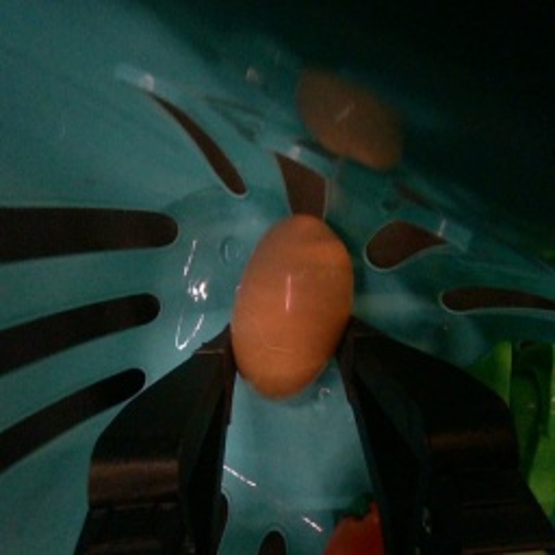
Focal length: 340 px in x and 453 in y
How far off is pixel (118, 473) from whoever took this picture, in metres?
About 0.069 m
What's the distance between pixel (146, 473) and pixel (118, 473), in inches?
About 0.2 in
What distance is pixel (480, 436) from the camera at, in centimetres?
About 7.1 cm
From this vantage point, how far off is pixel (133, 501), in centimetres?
About 6.9 cm
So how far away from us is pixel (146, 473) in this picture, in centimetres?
About 6.9 cm
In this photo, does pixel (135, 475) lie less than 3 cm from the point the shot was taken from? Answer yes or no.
No
